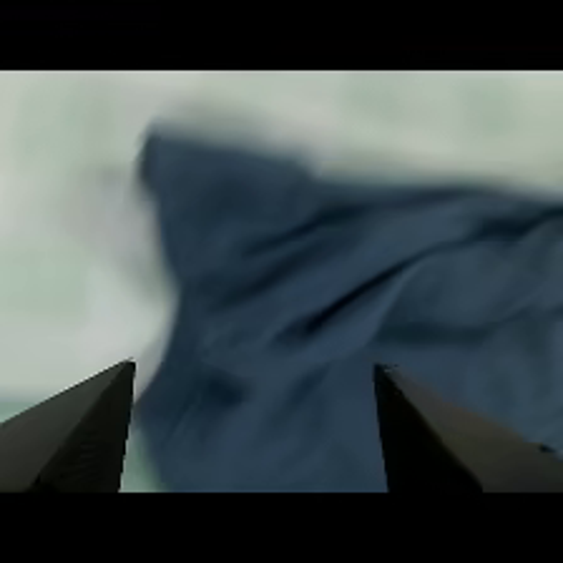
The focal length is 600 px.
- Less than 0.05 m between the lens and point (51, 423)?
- no
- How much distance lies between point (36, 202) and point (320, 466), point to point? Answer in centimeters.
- 20.6 cm
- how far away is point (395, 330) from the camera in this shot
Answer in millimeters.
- 354 mm
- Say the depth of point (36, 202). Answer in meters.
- 0.281 m
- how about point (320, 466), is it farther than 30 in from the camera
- no
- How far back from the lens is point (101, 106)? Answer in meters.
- 0.288 m
